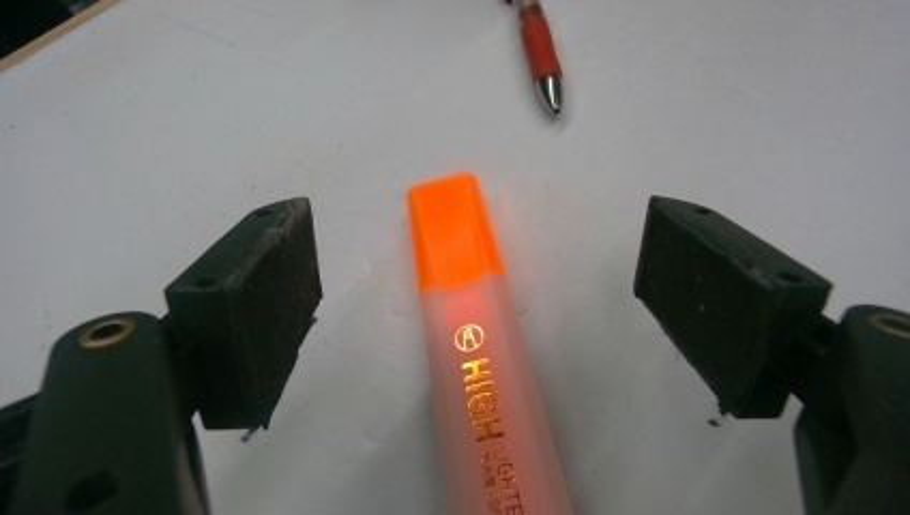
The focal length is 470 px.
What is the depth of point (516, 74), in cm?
18.9
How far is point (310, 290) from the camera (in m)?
0.10
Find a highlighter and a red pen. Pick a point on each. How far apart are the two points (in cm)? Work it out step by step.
Highlighter: at (501, 462), depth ≈ 9.5 cm
Red pen: at (533, 20), depth ≈ 18.9 cm
Gap in the image plane ≈ 14.0 cm
Depth gap = 18.9 - 9.5 = 9.4 cm
Straight-line distance = sqrt(gap in the image plane^2 + depth gap^2) = sqrt(14.0^2 + 9.4^2) = 16.9 cm
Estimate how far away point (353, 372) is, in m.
0.13
